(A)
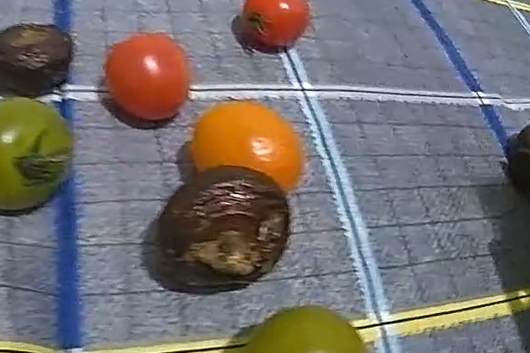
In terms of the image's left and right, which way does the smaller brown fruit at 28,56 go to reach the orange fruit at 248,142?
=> right
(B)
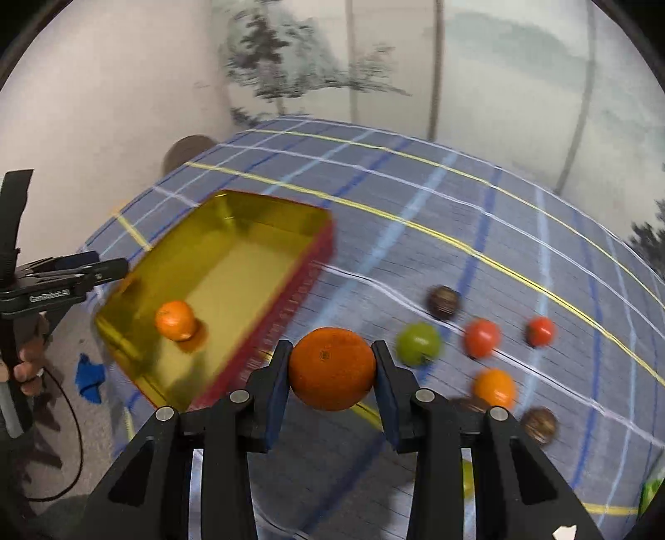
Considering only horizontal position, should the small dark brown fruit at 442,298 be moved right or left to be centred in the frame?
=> left
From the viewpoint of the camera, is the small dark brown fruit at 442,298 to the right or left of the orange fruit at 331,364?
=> right
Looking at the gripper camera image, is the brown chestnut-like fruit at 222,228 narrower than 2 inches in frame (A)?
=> yes
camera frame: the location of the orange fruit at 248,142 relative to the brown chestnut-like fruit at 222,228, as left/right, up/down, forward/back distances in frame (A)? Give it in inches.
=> 0.4 right, then 1.1 up, then 0.8 forward
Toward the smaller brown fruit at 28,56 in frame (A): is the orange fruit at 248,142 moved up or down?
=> up
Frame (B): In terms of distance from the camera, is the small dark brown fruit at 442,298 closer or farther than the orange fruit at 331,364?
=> farther
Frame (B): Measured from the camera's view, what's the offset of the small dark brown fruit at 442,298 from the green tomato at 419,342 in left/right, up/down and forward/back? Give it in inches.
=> 1.3 right, then 1.1 up, then 1.3 forward
